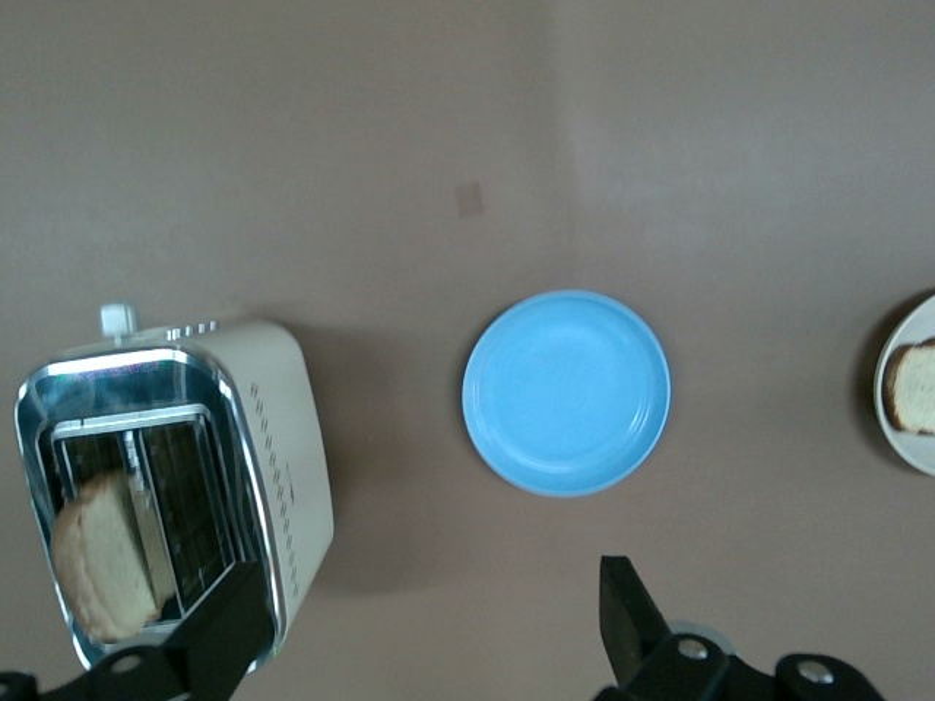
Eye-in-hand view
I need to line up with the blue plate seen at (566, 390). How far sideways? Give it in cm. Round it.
Right: 10 cm.
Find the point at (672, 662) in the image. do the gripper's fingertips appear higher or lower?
Higher.
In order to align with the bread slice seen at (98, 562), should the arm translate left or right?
Left.
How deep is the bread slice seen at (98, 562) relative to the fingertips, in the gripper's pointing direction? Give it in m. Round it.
Approximately 0.18 m.
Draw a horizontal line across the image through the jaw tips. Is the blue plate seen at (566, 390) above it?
Yes.
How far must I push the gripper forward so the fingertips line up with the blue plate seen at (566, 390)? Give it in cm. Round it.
Approximately 39 cm.
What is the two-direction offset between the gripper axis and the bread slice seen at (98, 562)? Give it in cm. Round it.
Left: 22 cm and down: 8 cm.
